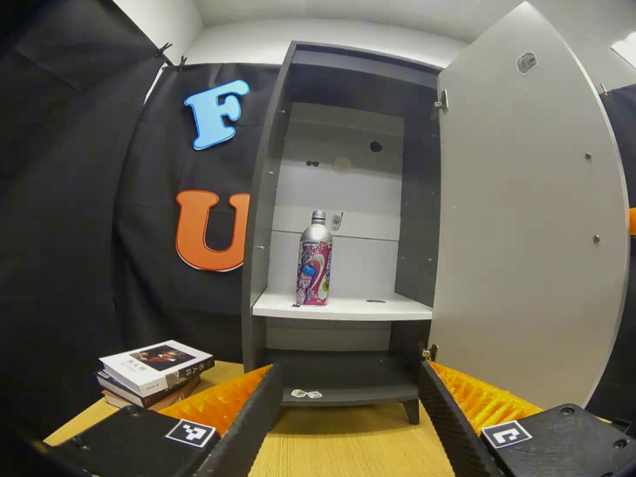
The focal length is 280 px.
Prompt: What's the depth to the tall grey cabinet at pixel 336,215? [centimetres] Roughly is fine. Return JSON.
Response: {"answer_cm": 70}

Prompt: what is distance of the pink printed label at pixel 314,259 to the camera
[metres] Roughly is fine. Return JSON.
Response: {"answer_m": 0.49}

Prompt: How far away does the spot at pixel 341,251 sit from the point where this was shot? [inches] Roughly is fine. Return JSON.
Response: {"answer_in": 28}

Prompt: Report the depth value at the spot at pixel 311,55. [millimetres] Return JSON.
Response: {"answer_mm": 483}

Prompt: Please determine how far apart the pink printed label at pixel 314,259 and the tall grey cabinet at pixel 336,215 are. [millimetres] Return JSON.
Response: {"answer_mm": 242}

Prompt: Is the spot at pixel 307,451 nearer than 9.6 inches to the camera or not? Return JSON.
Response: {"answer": false}

